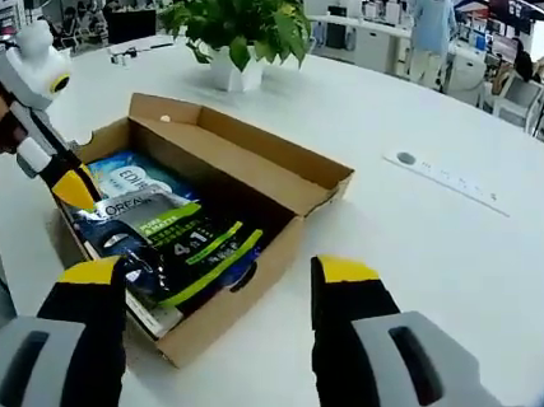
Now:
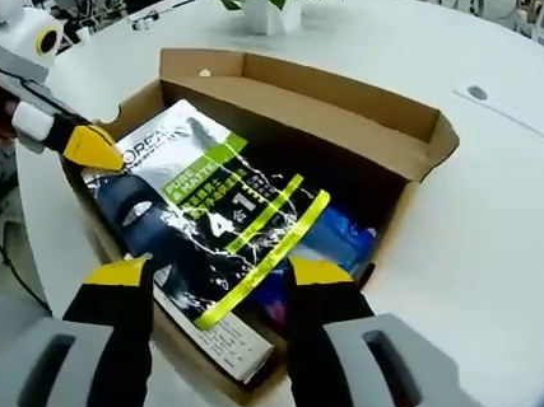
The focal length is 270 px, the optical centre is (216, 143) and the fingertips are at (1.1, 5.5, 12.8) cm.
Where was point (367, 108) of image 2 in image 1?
[292, 164]
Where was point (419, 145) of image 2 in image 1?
[322, 193]
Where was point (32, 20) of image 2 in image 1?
[53, 64]
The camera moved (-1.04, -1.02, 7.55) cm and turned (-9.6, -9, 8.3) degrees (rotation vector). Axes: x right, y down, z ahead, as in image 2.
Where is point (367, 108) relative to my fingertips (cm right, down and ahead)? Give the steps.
Same point in image 1: (292, 164)
Lens distortion: too large to triangulate
Depth by eye ≈ 28.0 cm
Right of the camera ≈ 17.8 cm
Down from the camera ≈ -4.1 cm
Offset = (right, down, depth) - fingertips = (17.8, -4.1, 28.0) - (1.1, 5.5, 12.8) = (16.7, -9.6, 15.2) cm
Is that point where the fingertips would close? no
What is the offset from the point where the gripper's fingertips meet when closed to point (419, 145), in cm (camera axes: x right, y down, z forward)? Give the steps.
Same point in image 1: (322, 193)
Lens distortion: too large to triangulate
Depth by eye ≈ 21.2 cm
Right of the camera ≈ 20.2 cm
Down from the camera ≈ 0.3 cm
Offset = (right, down, depth) - fingertips = (20.2, 0.3, 21.2) - (1.1, 5.5, 12.8) = (19.1, -5.2, 8.4) cm
Is that point where the fingertips would close? no
